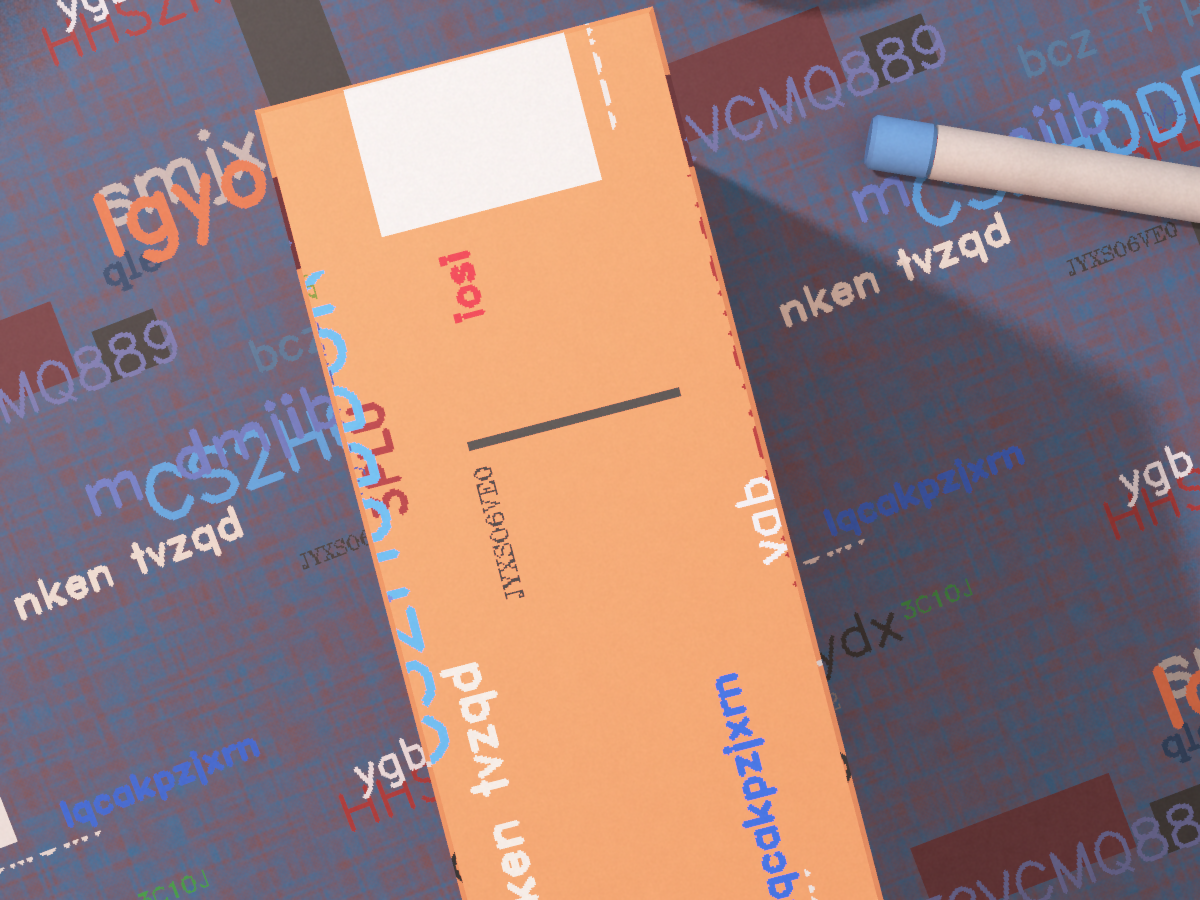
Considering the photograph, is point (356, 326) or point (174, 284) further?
point (174, 284)

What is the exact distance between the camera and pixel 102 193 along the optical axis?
0.62m

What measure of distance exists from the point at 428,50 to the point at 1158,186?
6.36 inches

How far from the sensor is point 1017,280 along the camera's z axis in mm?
619

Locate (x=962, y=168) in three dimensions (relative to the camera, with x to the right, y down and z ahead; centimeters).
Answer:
(7.8, -6.1, 60.7)

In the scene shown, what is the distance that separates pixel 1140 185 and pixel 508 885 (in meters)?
0.27

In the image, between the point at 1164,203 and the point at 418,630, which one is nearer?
the point at 418,630

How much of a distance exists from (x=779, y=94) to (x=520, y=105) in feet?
0.74

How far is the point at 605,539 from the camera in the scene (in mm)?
401

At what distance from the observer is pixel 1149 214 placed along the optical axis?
0.61 m

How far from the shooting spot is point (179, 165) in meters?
0.62

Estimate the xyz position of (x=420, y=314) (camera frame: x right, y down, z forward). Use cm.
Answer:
(-2.6, -1.9, 40.0)

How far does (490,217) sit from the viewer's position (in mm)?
400

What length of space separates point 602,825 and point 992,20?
27.5 centimetres

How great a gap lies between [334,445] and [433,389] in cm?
22.3

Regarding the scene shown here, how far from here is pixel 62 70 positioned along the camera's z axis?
2.026ft

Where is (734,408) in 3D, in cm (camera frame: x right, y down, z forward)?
(1.9, -0.6, 40.0)

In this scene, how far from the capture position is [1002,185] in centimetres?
60.9

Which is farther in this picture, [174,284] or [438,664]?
[174,284]

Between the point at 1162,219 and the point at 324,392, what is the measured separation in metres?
0.19

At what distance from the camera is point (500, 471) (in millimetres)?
401
